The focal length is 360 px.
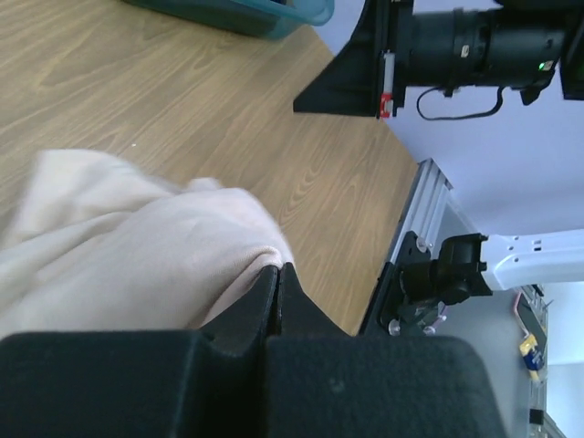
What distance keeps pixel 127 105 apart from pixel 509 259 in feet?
1.613

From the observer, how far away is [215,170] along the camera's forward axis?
43.2cm

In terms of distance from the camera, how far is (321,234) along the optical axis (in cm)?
51.5

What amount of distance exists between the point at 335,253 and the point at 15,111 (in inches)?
15.70

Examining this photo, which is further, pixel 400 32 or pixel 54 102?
pixel 54 102

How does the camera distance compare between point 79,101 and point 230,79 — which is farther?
point 230,79

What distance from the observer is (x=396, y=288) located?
0.573m

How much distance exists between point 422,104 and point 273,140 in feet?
1.147

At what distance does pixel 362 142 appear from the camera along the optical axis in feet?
2.094

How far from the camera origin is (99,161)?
32.4 cm

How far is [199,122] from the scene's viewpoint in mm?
434

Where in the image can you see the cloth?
(119, 237)

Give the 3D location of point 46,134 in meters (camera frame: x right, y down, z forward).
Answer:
(-0.229, -0.082, 0.326)

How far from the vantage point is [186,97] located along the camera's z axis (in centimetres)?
43.2

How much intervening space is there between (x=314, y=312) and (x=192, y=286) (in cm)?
10.4

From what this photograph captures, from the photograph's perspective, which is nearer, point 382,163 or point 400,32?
point 400,32

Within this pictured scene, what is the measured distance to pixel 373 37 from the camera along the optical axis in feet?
0.937

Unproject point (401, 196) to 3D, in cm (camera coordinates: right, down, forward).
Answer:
(20.1, -5.0, 67.2)
